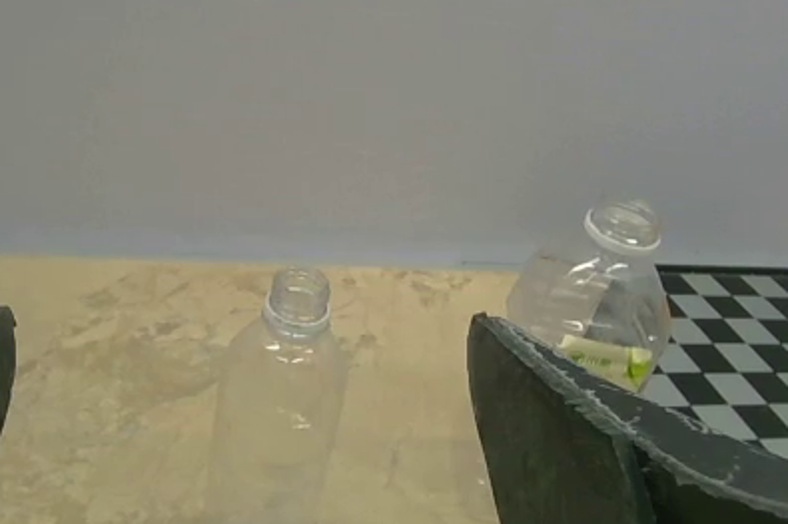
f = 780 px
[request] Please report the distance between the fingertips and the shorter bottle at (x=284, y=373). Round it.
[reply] 22 cm.
